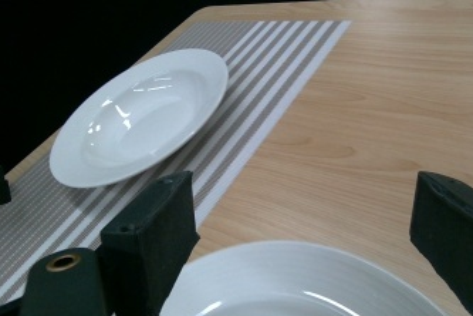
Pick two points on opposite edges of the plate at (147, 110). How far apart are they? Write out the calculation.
Real size ~ 20.4 cm
Edge pixels: (53, 171), (225, 64)
Size in pixels = sqrt((225 - 53)**2 + (171 - 64)**2) = 203 px
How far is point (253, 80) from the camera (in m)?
0.361
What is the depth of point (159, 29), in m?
0.664
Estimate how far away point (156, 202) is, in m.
0.076
